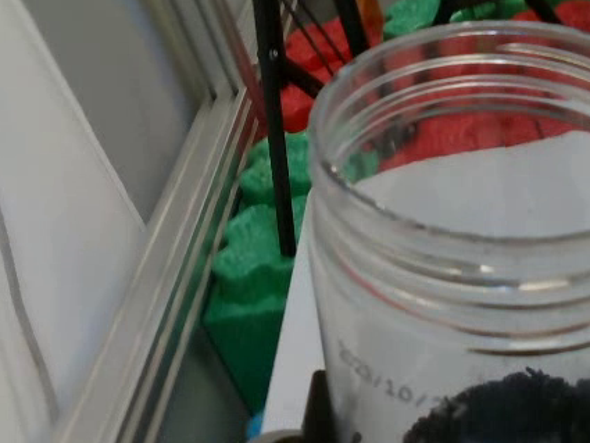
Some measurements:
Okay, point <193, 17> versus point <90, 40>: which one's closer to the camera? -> Point <90, 40>
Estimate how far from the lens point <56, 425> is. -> 66.1cm
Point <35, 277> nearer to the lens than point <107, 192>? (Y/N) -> Y
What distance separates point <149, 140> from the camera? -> 93.7cm
